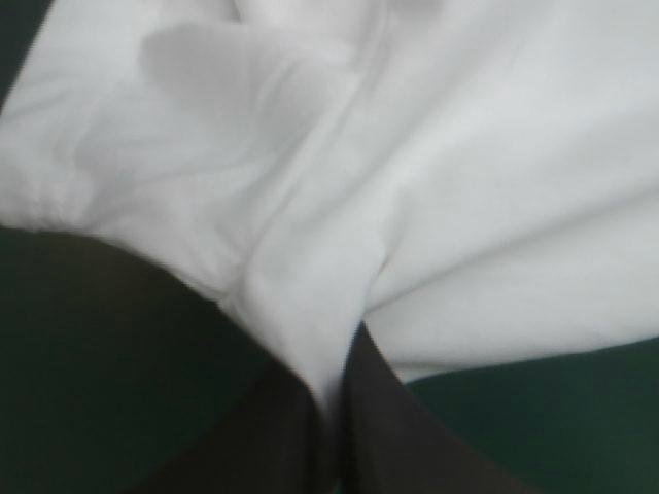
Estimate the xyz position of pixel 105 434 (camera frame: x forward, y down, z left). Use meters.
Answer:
(0.182, 0.075, 0.078)

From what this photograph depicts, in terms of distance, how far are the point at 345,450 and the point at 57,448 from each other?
0.459 ft

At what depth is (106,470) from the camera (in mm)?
184

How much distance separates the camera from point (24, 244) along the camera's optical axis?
164 mm

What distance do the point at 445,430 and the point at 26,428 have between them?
16.7 cm

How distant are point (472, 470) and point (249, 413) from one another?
3.3 cm

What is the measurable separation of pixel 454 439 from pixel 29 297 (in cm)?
15.1

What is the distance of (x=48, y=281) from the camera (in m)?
0.168

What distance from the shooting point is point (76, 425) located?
0.593 ft

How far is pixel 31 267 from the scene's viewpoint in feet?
0.545

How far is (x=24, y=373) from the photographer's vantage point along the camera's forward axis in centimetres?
17.6

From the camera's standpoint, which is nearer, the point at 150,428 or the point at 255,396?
the point at 255,396

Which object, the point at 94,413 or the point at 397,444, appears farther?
the point at 94,413

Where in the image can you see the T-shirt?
(340, 185)

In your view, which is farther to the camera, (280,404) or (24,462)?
(24,462)

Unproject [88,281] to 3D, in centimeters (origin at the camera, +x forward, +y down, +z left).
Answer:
(16.8, 2.0, 7.8)

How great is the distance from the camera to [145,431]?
181 mm

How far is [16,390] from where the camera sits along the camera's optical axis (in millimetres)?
177
